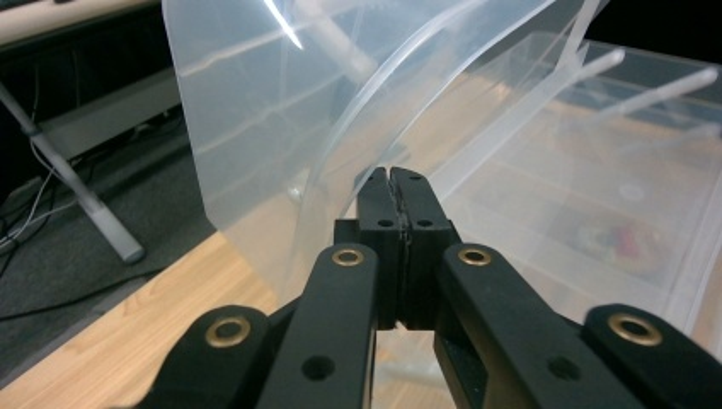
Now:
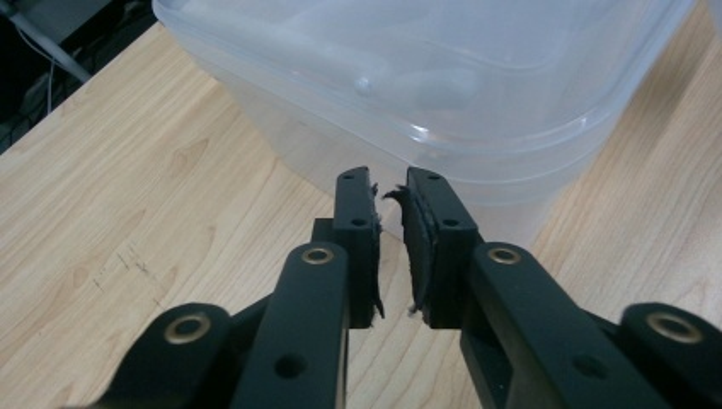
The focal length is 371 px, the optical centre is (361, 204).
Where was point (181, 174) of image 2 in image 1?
out of view
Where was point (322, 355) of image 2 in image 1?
on the gripper
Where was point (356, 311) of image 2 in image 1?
on the gripper
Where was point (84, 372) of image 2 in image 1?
out of view
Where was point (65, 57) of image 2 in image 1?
[70, 172]
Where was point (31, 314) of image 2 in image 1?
out of view
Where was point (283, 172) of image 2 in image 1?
out of view
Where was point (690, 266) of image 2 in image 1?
out of view
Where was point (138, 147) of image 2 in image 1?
hidden
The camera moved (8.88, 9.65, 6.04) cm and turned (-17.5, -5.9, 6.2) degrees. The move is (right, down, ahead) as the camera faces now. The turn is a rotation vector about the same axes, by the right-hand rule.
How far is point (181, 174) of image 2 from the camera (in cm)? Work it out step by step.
Match in image 1: out of view, so can't triangulate
Depth ≈ 26.5 cm
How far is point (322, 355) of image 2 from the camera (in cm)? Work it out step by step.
Match in image 1: it moves with the camera, so can't triangulate
Depth ≈ 5.3 cm
